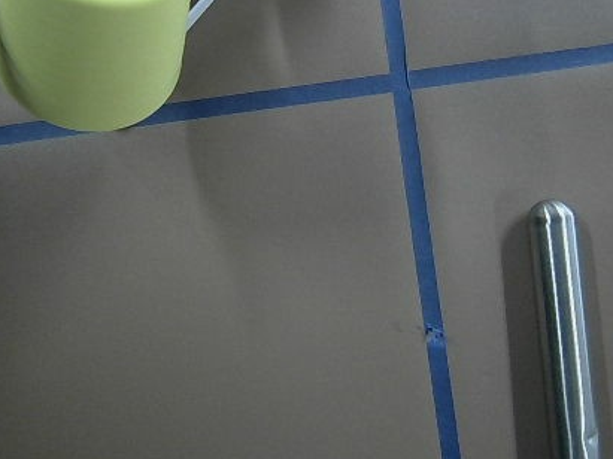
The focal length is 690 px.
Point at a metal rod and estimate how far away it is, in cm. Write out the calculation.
Pixel: (561, 300)
Endpoints: (551, 376), (589, 372)
Size in pixels = √((589 - 551)² + (376 - 372)²) = 38 px
Actual size ≈ 1.9 cm
Distance = focal length × actual size / size in pixels = 690 × 1.9 / 38 = 34.5 cm
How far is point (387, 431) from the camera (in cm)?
36.0
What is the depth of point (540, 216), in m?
0.346
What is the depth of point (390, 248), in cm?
36.0
